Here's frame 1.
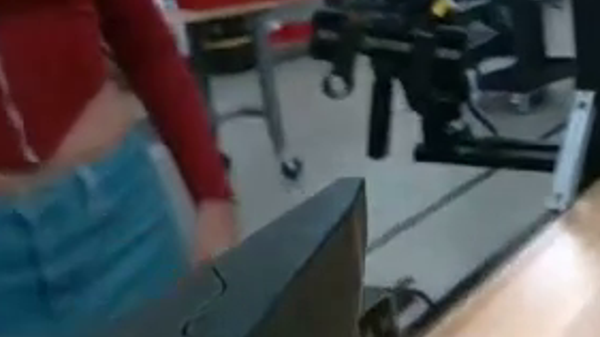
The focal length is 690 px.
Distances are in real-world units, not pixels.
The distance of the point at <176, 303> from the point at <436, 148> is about 92.5 centimetres.
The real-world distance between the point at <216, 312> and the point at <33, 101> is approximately 83.2 centimetres.
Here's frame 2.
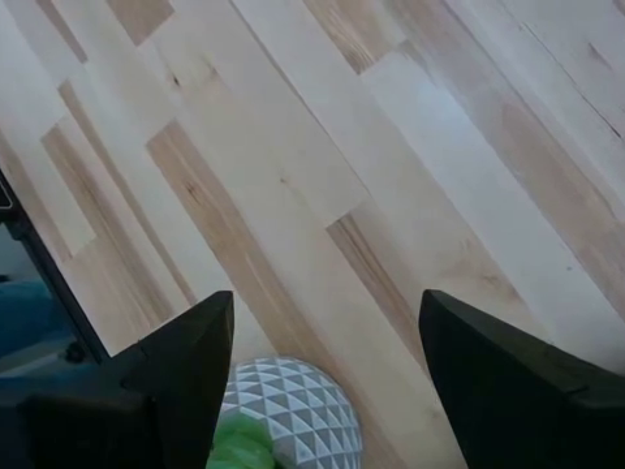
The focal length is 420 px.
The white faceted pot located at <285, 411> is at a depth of 24.6 centimetres.
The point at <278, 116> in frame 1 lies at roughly 399.8 centimetres from the camera.
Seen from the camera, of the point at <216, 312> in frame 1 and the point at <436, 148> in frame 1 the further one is the point at <436, 148> in frame 1.
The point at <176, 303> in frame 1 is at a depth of 7.1 centimetres.
